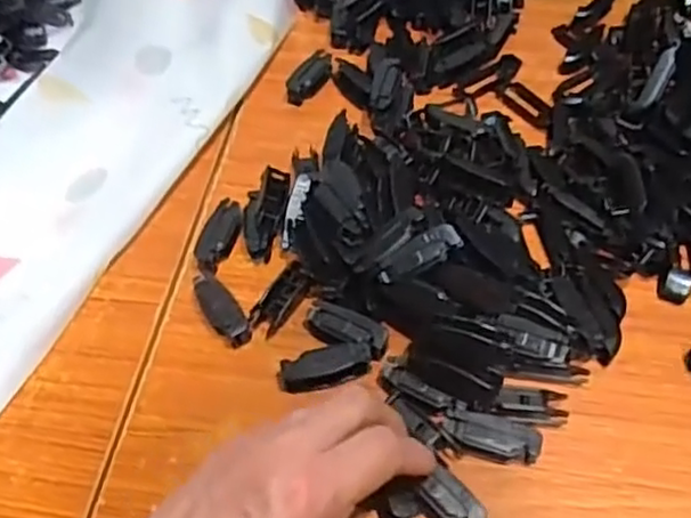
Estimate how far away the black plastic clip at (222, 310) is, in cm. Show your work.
Opposite edges: (198, 275), (244, 344)
True size ~ 4.9 cm
Size in pixels = sqrt((244 - 198)**2 + (344 - 275)**2) = 83 px
Focal length ~ 740 px
Depth = focal length * true size / size in pixels = 740 * 4.9 / 83 = 43.7 cm
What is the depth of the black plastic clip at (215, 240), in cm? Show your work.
Opposite edges: (236, 201), (201, 271)
True size ~ 4.9 cm
Size in pixels = sqrt((236 - 201)**2 + (271 - 201)**2) = 78 px
Depth = focal length * true size / size in pixels = 740 * 4.9 / 78 = 46.5 cm
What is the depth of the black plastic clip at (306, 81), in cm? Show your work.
Opposite edges: (331, 54), (287, 102)
True size ~ 4.8 cm
Size in pixels = sqrt((331 - 287)**2 + (102 - 54)**2) = 65 px
Depth = focal length * true size / size in pixels = 740 * 4.8 / 65 = 54.6 cm
